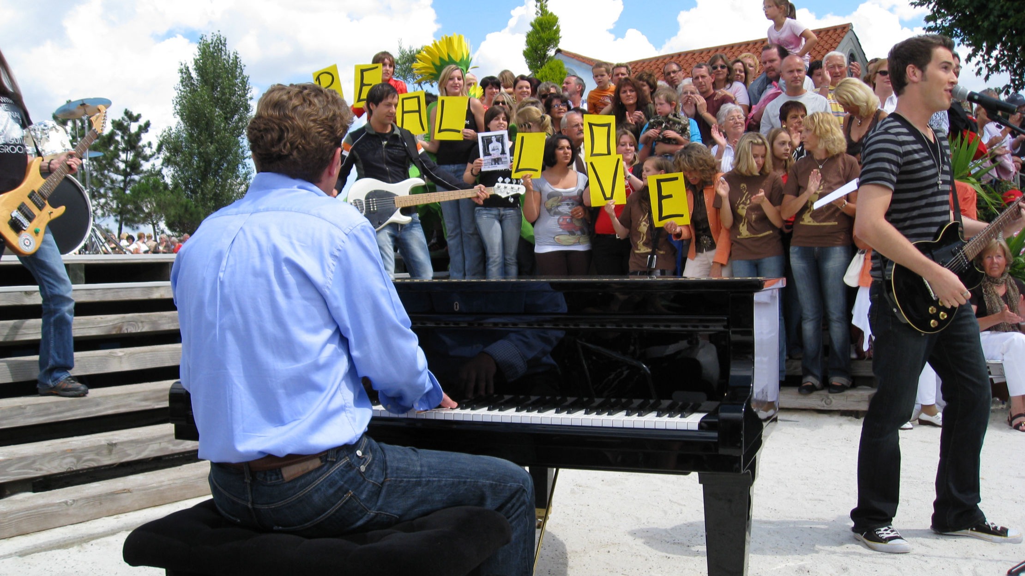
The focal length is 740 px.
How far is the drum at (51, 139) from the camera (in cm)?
540.6
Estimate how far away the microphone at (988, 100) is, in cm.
294.1
